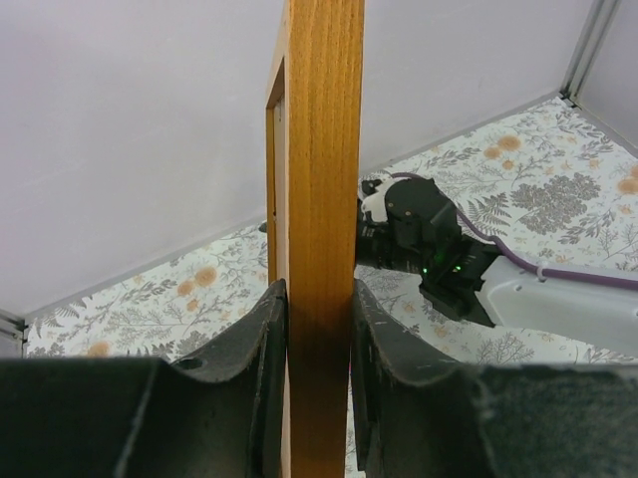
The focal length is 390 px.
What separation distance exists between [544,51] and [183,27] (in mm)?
623

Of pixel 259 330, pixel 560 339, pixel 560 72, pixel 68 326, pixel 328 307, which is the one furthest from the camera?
pixel 560 72

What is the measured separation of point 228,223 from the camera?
0.74 metres

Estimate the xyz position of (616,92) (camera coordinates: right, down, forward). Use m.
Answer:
(0.539, -0.274, 0.714)

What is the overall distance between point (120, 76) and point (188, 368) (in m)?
0.53

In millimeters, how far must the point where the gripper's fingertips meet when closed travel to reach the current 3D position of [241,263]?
565

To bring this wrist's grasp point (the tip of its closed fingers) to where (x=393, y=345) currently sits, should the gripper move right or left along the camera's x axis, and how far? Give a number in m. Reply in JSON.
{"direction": "right", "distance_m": 0.017}

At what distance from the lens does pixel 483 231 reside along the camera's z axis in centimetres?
64.1

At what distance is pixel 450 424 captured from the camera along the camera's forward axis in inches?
1.64

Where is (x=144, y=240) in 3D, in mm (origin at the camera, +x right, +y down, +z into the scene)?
(-323, 1, 695)

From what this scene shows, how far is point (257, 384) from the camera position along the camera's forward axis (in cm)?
7.2

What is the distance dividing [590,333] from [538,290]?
0.157ft

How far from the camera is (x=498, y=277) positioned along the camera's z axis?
366 millimetres

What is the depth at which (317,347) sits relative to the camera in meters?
0.13

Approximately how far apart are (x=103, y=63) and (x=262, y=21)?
0.20 metres

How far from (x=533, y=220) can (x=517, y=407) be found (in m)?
0.69

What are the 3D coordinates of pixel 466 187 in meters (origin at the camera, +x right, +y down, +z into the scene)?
(0.251, -0.093, 0.694)

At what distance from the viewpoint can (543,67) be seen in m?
0.73

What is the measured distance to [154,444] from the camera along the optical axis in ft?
0.12

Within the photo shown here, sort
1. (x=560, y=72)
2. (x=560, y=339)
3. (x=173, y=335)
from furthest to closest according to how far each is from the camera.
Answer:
(x=560, y=72) → (x=173, y=335) → (x=560, y=339)

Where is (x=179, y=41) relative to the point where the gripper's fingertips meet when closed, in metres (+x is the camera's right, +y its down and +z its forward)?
(-0.177, -0.266, 0.329)

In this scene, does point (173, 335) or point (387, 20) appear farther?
point (173, 335)

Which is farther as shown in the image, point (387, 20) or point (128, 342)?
point (128, 342)

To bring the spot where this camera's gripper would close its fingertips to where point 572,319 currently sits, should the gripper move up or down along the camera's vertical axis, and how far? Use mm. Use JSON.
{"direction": "down", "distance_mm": 44}

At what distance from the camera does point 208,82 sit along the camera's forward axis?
0.53 metres

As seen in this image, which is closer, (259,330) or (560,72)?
(259,330)
